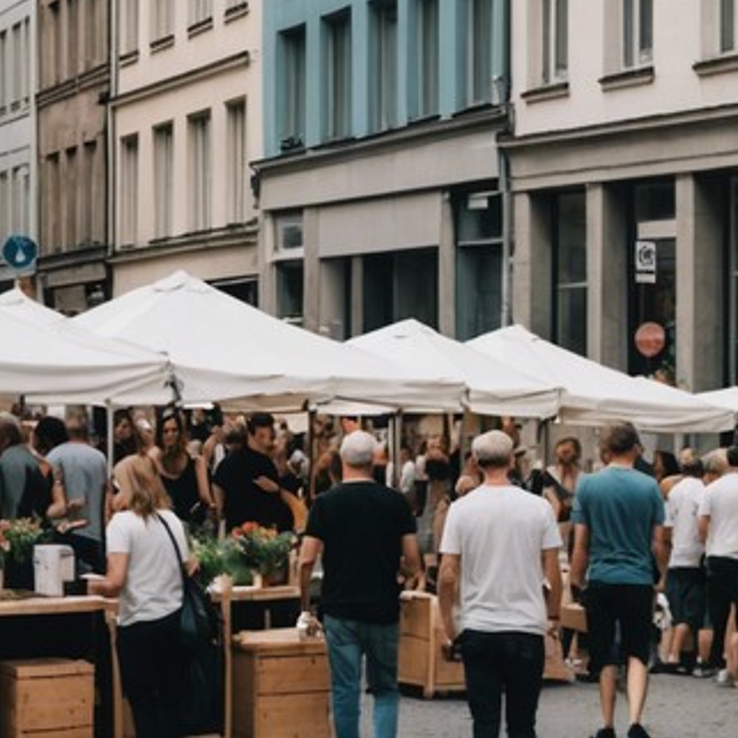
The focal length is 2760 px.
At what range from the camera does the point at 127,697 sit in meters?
15.5

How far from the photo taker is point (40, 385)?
18724 millimetres

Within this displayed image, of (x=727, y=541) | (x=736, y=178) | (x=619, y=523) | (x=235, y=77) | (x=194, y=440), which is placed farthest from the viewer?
(x=235, y=77)

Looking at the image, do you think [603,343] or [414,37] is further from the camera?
[414,37]

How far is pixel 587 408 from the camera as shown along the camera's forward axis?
24339mm

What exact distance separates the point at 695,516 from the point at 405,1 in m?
23.9

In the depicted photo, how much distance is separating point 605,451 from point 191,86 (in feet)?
134

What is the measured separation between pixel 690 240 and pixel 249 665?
65.3 feet

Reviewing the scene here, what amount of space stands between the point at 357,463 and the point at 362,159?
106ft

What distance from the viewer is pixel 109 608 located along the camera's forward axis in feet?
51.4

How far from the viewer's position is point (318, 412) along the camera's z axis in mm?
29141

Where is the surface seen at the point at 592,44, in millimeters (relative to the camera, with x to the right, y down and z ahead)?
(3097, -4509, 38227)

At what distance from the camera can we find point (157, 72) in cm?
5919

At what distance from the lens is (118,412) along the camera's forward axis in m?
37.7

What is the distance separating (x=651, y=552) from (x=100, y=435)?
29087 millimetres

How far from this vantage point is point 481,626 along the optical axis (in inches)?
517

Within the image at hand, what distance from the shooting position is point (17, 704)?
49.4 feet

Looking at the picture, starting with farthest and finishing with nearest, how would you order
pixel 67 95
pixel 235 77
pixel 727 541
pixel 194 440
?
1. pixel 67 95
2. pixel 235 77
3. pixel 194 440
4. pixel 727 541

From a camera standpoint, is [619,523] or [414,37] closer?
[619,523]

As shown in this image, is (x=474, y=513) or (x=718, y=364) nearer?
(x=474, y=513)

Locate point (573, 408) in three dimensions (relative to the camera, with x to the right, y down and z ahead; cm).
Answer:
(181, 35, 2442)

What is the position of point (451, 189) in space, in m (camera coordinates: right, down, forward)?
(1.29, -2.80, 43.17)

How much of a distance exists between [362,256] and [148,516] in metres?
32.0
